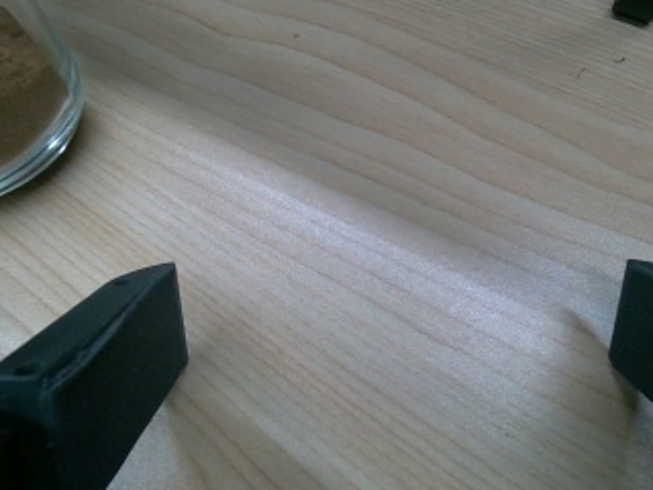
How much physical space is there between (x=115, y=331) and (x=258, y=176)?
0.071 meters

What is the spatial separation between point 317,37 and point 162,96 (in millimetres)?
56

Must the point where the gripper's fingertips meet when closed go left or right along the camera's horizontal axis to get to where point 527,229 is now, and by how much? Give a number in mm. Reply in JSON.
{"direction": "right", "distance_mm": 38}

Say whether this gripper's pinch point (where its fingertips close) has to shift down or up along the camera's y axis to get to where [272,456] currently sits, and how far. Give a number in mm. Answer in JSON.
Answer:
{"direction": "down", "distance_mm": 38}

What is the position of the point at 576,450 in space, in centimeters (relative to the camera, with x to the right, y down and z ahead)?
(5.3, 4.4, 9.1)

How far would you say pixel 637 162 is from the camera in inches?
4.88

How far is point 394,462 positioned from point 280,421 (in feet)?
0.084

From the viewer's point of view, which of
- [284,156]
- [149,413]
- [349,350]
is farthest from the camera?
[284,156]

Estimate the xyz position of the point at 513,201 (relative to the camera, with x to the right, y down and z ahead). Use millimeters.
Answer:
(52, -12, 120)

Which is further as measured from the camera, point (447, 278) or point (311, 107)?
point (311, 107)

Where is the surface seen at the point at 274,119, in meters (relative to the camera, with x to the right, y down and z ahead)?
(-0.016, -0.038, 0.136)

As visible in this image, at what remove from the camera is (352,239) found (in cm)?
11.7

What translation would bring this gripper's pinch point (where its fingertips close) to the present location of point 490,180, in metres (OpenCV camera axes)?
(0.031, -0.025, 0.012)

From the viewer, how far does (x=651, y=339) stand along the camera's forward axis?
7.2 centimetres

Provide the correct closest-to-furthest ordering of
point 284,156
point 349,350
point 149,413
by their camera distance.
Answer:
point 149,413
point 349,350
point 284,156

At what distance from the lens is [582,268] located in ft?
0.359

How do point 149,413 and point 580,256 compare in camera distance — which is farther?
point 580,256

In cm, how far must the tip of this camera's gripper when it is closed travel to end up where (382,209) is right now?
1.8

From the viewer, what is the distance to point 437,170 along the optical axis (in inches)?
4.93

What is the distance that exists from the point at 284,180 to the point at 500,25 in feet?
0.324

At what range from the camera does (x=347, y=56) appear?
0.486 feet

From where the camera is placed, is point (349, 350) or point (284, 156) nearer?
point (349, 350)

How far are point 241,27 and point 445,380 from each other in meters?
0.135

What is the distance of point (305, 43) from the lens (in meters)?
0.152

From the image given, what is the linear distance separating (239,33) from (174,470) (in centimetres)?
13.6

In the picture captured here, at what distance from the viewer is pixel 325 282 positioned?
0.112 m

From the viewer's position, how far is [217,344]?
0.106 meters
